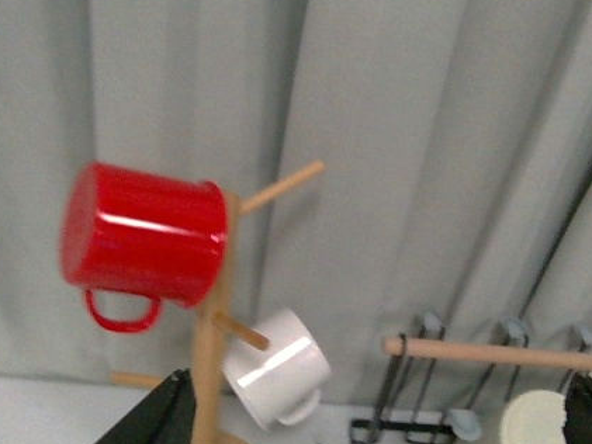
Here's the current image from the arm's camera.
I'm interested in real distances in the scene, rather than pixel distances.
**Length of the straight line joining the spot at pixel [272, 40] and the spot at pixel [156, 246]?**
About 15.0 cm.

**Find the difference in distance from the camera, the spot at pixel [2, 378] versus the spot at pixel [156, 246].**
Around 25.2 cm deeper.

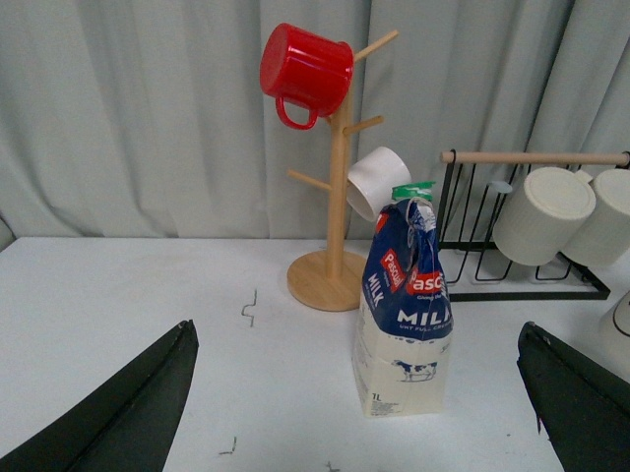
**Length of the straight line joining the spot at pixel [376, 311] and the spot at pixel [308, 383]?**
About 13.2 cm.

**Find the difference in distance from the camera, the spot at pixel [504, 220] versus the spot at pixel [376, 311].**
Around 15.5 cm deeper.

